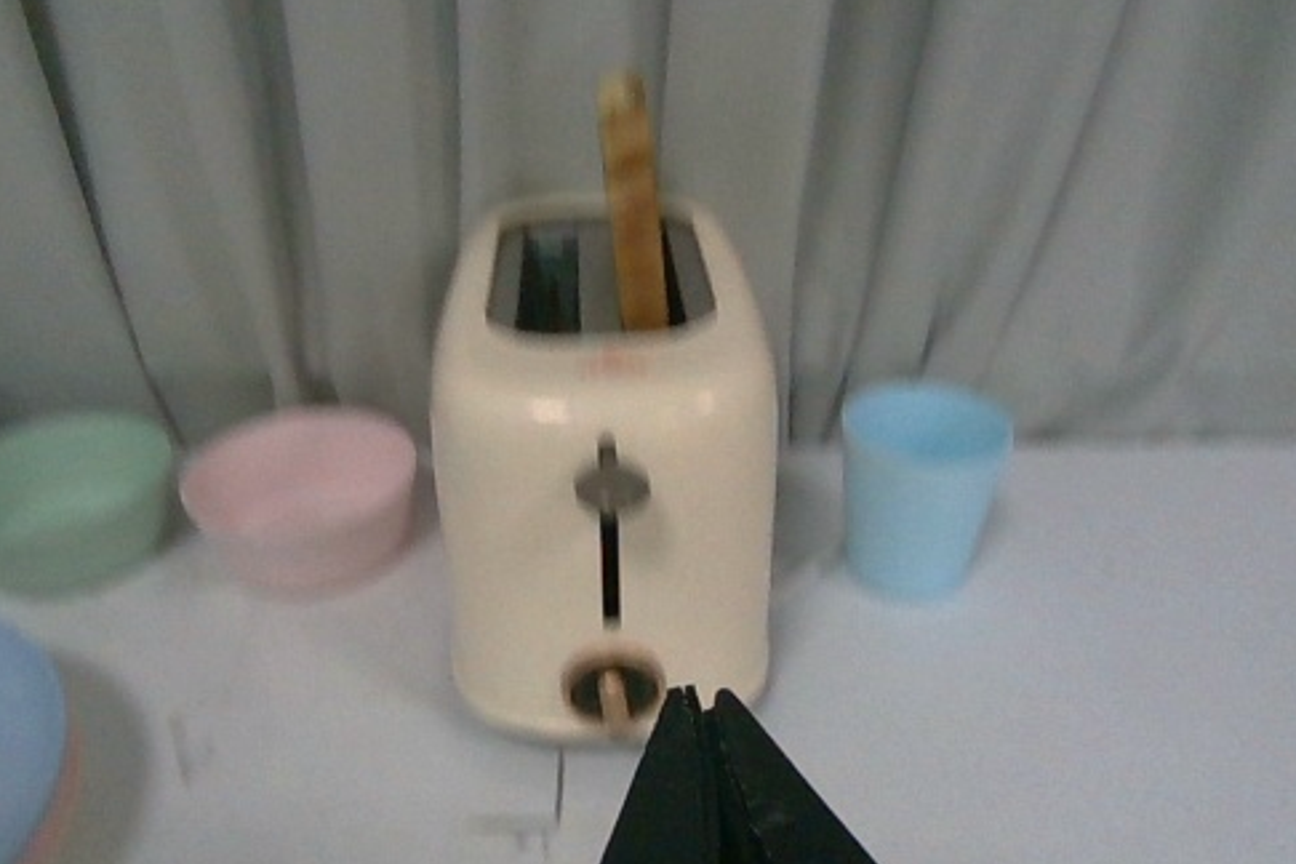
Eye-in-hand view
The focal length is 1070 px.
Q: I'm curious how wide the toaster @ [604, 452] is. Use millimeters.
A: 123 millimeters.
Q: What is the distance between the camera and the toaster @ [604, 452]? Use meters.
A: 0.357 meters.
